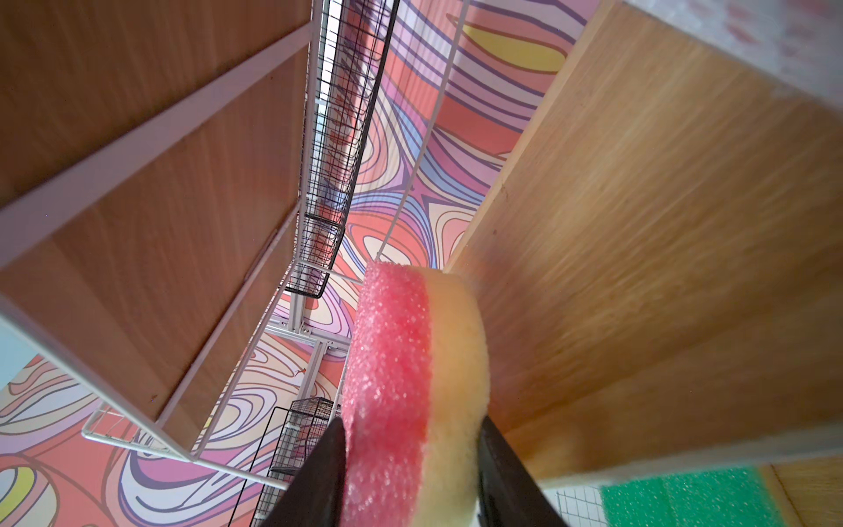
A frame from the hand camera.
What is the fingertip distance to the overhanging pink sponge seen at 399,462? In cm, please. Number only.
2.2
